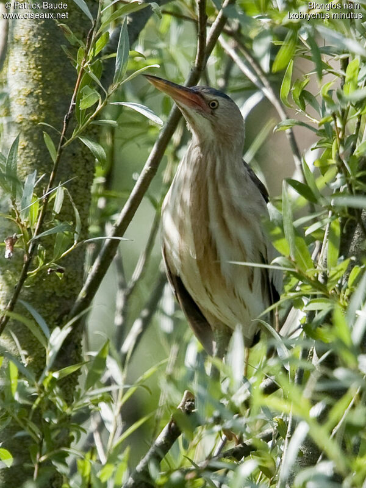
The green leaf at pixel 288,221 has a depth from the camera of 77.1 centimetres.
